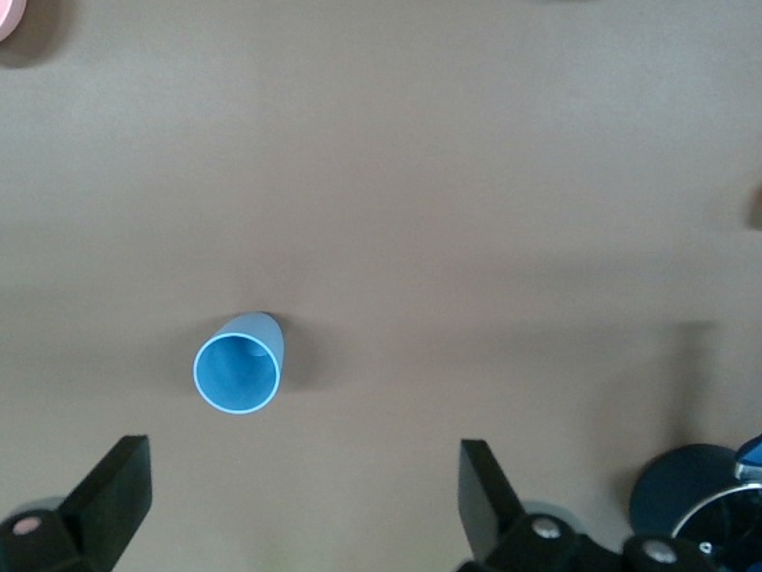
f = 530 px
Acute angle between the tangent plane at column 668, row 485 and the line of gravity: 4 deg
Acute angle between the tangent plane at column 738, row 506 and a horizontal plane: 3 deg
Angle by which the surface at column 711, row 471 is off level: 85 deg
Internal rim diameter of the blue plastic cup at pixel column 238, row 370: 7 cm
